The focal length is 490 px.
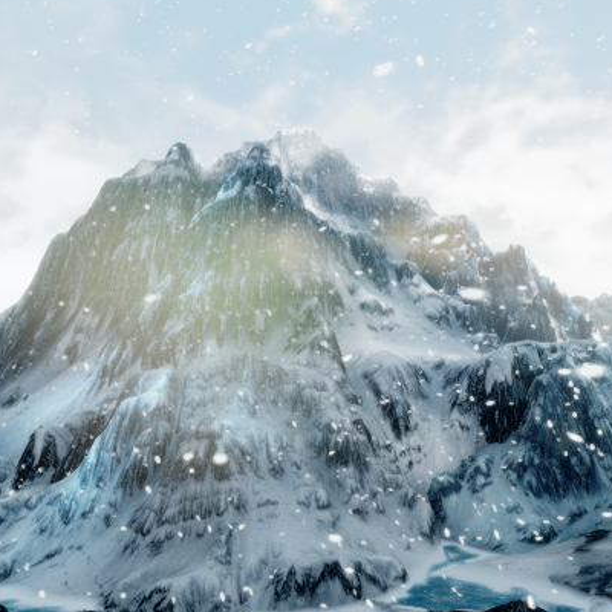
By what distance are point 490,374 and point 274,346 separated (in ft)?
32.6

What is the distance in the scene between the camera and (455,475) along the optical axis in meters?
13.8

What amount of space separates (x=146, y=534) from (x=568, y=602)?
7.65 metres

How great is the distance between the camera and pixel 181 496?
35.0 ft

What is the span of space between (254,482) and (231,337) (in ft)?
38.9

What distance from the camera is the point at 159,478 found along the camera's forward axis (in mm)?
12077

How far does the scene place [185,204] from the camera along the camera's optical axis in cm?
3879

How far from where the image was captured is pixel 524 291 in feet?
106

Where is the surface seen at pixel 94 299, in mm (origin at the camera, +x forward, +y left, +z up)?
(33133, 13258, 623)

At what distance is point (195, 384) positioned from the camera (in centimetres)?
1411

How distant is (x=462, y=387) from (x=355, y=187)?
103 feet

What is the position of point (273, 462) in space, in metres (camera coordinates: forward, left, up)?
(11.99, 0.68, -3.55)

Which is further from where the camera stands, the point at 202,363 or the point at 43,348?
the point at 43,348

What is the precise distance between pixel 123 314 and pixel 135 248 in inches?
203

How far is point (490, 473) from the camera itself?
1351cm

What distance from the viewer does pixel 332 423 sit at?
13.1 metres

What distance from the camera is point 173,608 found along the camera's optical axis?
330 inches

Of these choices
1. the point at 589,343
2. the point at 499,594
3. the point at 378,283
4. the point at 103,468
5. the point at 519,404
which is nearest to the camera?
the point at 499,594

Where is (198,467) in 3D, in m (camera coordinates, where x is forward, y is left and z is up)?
(10.95, 2.15, -3.27)

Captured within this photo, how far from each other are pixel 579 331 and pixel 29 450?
31312mm

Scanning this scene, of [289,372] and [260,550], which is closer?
[260,550]

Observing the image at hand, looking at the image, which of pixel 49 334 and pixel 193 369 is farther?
pixel 49 334

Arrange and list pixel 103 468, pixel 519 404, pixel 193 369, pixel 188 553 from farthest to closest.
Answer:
pixel 193 369 → pixel 519 404 → pixel 103 468 → pixel 188 553
